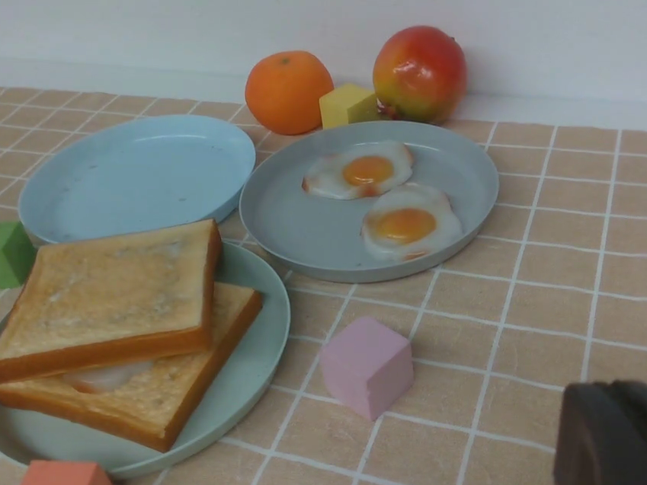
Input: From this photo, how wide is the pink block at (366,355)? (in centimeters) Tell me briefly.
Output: Just about 4.7 centimetres.
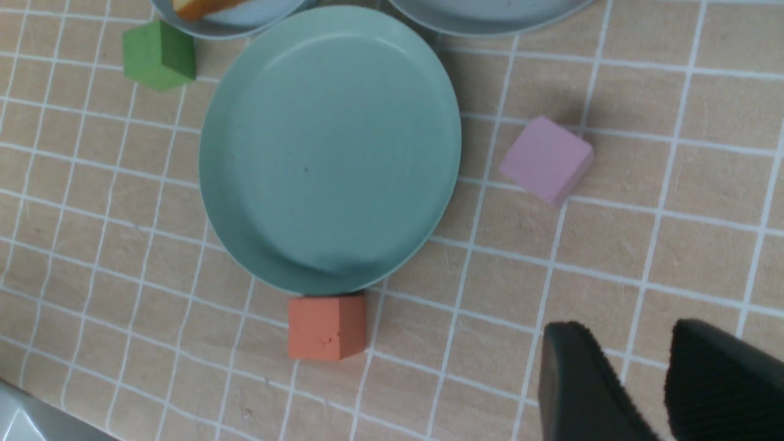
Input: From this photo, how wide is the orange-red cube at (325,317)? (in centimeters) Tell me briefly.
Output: Just about 4.6 centimetres.
